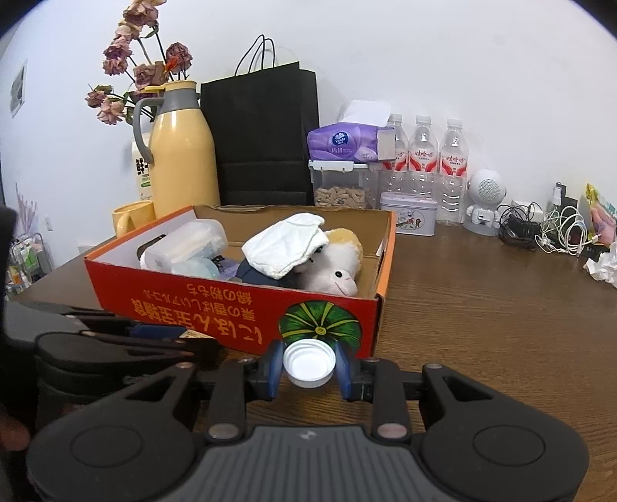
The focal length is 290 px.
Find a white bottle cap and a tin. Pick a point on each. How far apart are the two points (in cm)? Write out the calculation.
White bottle cap: at (309, 363), depth ≈ 13.2 cm
Tin: at (411, 218), depth ≈ 48.3 cm
Difference across the image ≈ 23.3 cm
Depth difference = 48.3 − 13.2 = 35.1 cm
Straight-line distance = √(difference across the image² + depth difference²) = √(23.3² + 35.1²) = 42.1 cm
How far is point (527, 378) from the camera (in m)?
0.181
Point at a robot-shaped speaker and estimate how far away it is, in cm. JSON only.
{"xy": [484, 205], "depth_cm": 49.6}
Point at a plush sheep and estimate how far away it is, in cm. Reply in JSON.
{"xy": [336, 267], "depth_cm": 27.1}
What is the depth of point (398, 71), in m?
0.467
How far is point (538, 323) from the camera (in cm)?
24.2
